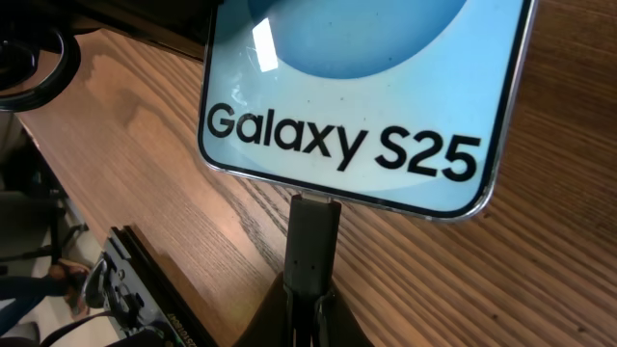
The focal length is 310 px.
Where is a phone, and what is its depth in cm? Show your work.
Location: (359, 92)
Edges: (204, 82), (510, 112)
Span in the image = √((510 - 204)² + (112 - 82)²) = 307 px
Real span ≈ 7.0 cm
Depth = focal length × real span / span in the image = 310 × 7.0 / 307 = 7.1 cm
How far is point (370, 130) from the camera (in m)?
0.066
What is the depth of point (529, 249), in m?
0.156
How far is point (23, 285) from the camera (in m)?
1.532
